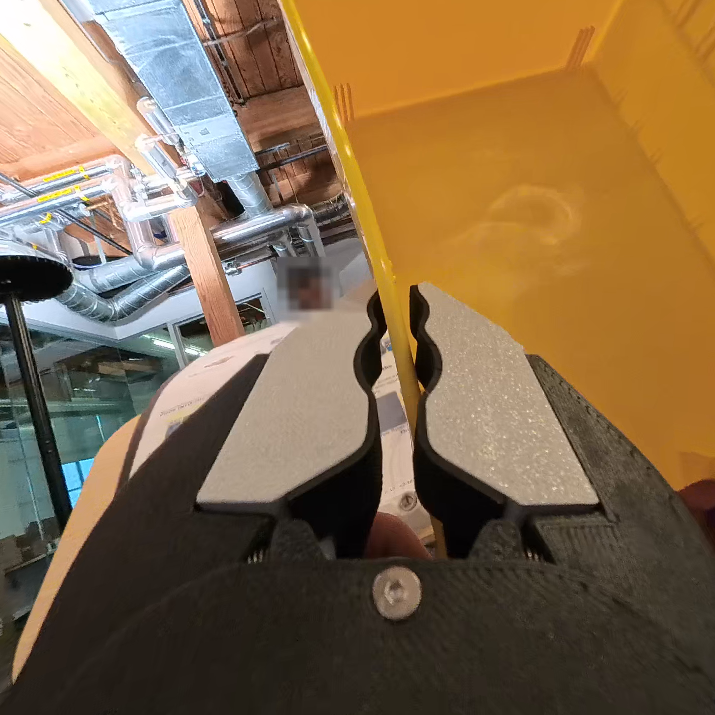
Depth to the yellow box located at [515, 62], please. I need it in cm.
About 21.4 cm
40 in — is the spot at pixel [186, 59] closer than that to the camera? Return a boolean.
False
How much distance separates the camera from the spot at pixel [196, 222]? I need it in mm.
About 2836 mm
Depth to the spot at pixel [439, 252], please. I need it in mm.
About 205 mm
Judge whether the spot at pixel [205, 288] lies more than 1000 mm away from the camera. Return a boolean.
True
